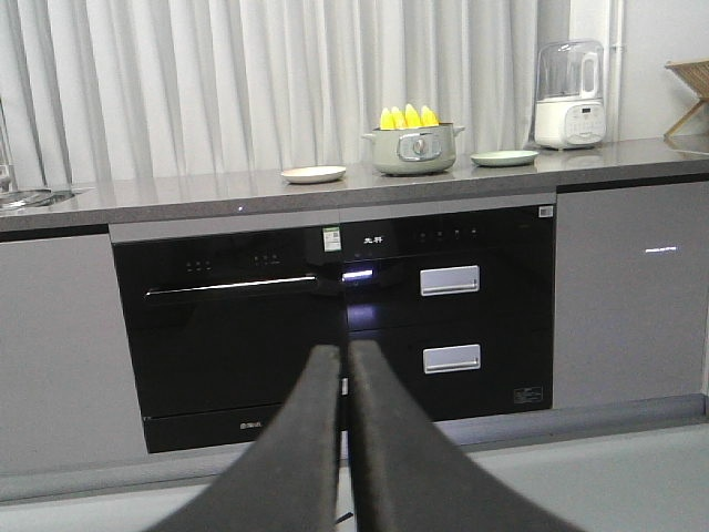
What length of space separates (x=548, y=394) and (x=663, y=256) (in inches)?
19.91

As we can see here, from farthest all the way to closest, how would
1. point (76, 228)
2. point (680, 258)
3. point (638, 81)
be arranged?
point (638, 81) → point (680, 258) → point (76, 228)

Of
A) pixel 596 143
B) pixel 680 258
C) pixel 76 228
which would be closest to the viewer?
pixel 76 228

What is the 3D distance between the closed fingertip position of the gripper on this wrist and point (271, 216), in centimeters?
133.0

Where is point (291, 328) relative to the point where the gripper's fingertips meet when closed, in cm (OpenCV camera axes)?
(-13.9, 20.3, 139.1)

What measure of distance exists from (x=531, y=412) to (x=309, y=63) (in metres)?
1.365

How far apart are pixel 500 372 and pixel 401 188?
62.8cm

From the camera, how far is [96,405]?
4.955 ft

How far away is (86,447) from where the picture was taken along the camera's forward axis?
1542 millimetres

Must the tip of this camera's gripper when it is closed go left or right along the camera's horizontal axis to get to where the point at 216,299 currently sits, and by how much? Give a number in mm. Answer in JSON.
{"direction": "left", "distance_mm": 335}

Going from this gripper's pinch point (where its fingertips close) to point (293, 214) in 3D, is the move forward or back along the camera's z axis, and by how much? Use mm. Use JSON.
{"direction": "forward", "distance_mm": 1316}

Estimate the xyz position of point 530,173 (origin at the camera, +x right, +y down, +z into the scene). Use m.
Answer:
(0.496, -0.186, 1.466)

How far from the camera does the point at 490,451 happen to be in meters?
1.647

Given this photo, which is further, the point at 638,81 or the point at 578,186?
the point at 638,81

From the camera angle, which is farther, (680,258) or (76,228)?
(680,258)

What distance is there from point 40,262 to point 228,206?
1.599ft

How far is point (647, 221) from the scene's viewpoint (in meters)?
1.521

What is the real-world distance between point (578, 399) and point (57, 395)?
58.13 inches

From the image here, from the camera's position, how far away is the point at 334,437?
85 millimetres

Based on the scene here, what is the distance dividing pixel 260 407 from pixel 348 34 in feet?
4.184

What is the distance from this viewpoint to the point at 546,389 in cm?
164.2

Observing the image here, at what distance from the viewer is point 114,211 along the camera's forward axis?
1394 millimetres

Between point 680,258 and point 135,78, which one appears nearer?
point 680,258

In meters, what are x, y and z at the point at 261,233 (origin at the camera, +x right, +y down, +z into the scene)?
(-0.211, -0.027, 1.441)

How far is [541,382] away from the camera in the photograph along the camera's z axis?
1634 mm

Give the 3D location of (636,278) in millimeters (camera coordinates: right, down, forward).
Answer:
(825, 99, 1566)

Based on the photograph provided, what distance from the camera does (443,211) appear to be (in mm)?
1471
